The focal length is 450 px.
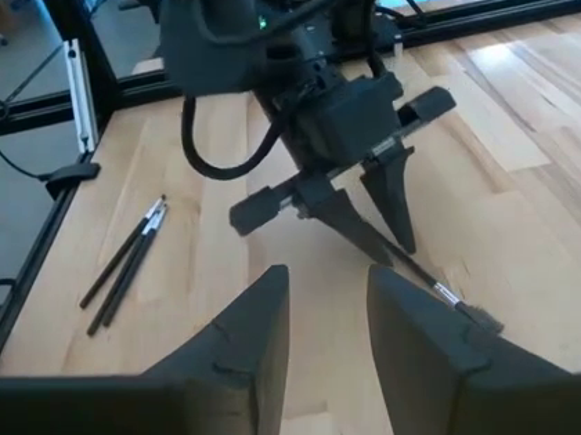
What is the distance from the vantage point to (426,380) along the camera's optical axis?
0.073m

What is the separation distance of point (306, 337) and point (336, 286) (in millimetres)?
47

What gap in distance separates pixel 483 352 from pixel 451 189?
0.342 metres

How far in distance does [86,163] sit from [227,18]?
35.6 centimetres

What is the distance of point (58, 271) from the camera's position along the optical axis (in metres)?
0.401

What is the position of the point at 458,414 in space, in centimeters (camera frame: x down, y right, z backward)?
(2.8, 2.4, -6.4)

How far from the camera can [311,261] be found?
0.354 metres

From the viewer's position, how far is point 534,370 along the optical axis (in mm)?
61

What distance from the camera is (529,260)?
0.317 m

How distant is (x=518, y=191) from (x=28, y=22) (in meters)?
5.204

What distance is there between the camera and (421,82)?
0.542 meters

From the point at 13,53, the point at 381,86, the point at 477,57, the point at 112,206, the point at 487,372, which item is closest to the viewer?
the point at 487,372

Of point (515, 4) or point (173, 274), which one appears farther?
point (515, 4)

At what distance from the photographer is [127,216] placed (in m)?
0.446

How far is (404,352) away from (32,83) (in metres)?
3.878

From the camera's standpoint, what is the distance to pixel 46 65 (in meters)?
3.416

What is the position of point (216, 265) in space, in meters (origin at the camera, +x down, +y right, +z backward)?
(0.040, -0.061, -0.371)

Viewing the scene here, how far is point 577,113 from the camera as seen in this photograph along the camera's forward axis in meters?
0.437

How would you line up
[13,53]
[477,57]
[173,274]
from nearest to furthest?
[173,274] < [477,57] < [13,53]

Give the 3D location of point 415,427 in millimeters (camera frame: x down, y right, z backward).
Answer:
(37, 22, -78)

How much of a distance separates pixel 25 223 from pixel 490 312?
2.132m

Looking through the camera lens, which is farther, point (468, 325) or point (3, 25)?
point (3, 25)

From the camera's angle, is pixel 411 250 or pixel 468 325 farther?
pixel 411 250
